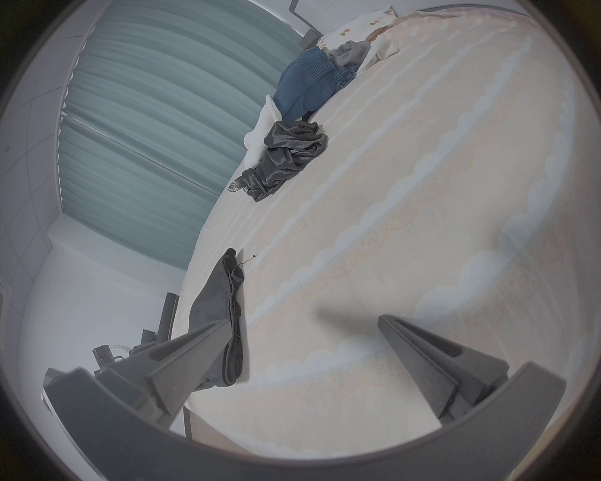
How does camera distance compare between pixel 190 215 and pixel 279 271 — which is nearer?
pixel 279 271

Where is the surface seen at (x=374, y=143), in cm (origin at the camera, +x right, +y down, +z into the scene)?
(7.7, -10.2, 14.5)

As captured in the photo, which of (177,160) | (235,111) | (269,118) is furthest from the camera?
(177,160)

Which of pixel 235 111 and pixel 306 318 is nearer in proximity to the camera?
pixel 306 318

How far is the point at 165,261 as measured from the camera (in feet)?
7.029

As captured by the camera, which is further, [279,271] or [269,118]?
[269,118]

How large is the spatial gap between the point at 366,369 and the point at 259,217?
280mm

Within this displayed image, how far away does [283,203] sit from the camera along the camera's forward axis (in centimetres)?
24.5

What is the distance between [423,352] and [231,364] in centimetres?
20.2

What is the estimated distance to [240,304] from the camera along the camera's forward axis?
229 millimetres

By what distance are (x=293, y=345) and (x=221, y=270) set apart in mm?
204

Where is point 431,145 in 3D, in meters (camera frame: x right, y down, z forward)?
(0.103, -0.076, 0.095)

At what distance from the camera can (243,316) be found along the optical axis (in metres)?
0.208

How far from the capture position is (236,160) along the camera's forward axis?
1447mm

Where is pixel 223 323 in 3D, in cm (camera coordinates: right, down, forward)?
(-4.6, 4.9, 8.6)

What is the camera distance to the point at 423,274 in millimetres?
76

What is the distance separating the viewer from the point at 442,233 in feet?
0.246

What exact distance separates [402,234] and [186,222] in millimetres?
2276

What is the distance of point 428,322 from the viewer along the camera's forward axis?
0.064 metres

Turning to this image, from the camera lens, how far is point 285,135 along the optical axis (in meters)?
0.234

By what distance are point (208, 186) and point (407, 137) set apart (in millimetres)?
1878

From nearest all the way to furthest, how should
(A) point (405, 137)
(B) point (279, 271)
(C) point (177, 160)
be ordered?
1. (A) point (405, 137)
2. (B) point (279, 271)
3. (C) point (177, 160)

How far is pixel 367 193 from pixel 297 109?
309 mm
